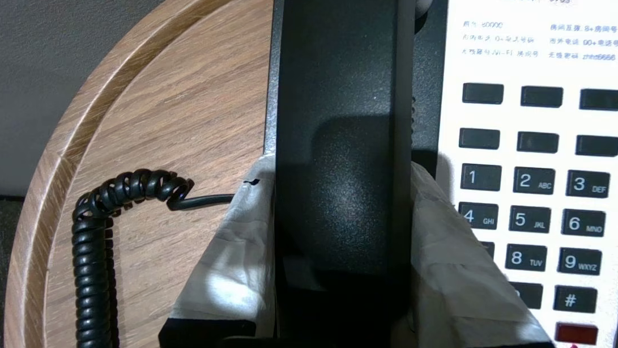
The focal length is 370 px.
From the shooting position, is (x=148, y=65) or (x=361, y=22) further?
(x=148, y=65)

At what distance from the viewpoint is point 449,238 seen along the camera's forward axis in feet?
0.265

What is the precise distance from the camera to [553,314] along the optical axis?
0.144 m

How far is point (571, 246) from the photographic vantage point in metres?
0.142

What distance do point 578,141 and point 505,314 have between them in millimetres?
110

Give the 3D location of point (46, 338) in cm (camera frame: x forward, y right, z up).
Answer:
(19.6, -14.5, -9.1)

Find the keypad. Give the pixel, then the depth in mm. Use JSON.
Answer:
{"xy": [540, 203], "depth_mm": 142}

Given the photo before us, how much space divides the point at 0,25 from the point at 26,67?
6.1 centimetres

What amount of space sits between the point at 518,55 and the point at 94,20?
338 mm

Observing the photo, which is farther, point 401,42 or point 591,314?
point 591,314

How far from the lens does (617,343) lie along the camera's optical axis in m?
0.143

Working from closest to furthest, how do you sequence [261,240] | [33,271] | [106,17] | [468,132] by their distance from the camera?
[261,240] → [468,132] → [33,271] → [106,17]

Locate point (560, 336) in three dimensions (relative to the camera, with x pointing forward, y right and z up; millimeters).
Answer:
(143, 100, -64)

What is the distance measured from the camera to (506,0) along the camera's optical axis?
0.143 m

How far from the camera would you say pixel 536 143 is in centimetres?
14.2

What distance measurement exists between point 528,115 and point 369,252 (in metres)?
0.099

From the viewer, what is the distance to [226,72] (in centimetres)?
20.1

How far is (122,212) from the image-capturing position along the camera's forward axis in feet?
0.649

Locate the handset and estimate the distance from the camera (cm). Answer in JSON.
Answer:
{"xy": [342, 89], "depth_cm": 9.0}
